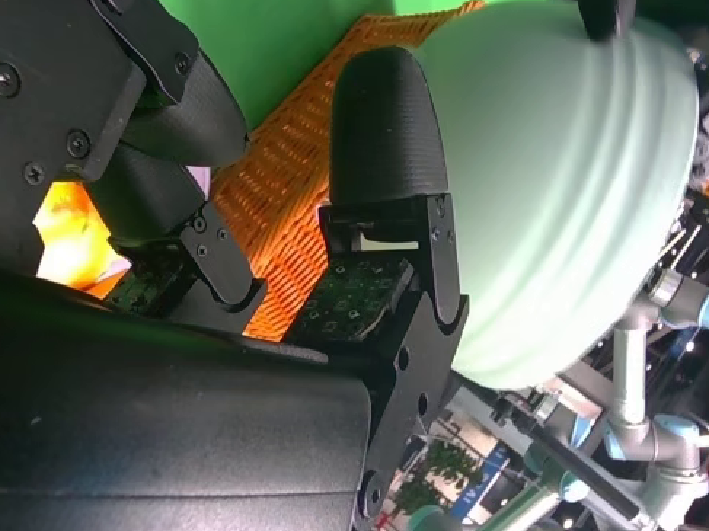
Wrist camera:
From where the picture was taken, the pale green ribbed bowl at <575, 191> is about 208mm away.
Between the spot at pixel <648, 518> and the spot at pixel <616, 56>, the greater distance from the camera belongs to the spot at pixel <648, 518>.
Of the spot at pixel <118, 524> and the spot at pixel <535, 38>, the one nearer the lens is the spot at pixel <118, 524>.
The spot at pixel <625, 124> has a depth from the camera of 209mm.
